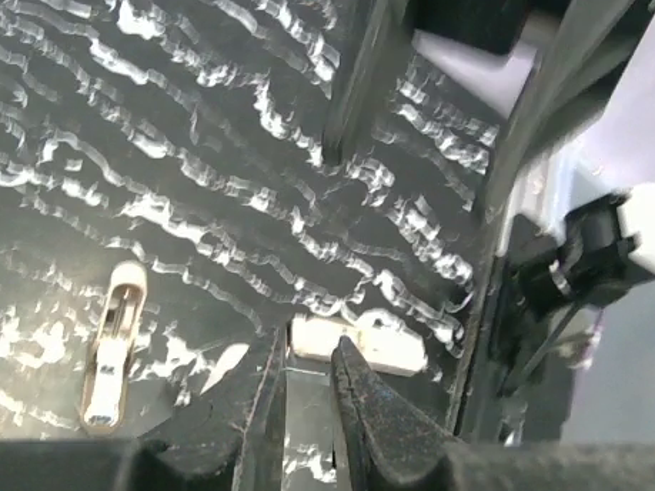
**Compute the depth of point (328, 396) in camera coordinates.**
The depth is 44.8 cm.

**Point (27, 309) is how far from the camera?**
It's about 36.6 cm away.

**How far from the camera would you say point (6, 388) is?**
33.9 cm or so.

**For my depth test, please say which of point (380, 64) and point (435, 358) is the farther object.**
That would be point (435, 358).

